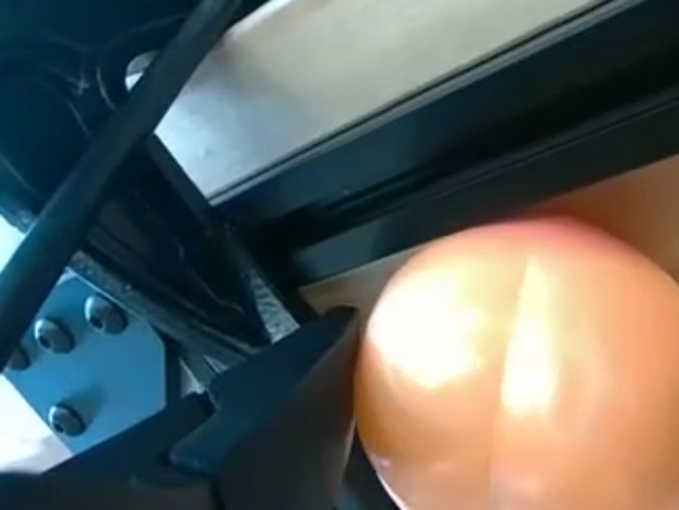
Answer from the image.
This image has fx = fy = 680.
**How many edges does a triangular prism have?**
Nine edges

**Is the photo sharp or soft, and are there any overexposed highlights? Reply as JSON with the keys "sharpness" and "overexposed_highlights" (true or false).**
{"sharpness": "soft", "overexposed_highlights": true}

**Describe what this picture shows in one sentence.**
A shiny, rounded peach-orange object sits close to the camera beside a dark gripper finger, with a black cable, a black rail and a bolted metal plate around it.

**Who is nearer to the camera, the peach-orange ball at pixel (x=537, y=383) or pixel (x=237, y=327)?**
peach-orange ball at pixel (x=537, y=383)

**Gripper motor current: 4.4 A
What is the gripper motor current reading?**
4.4 A

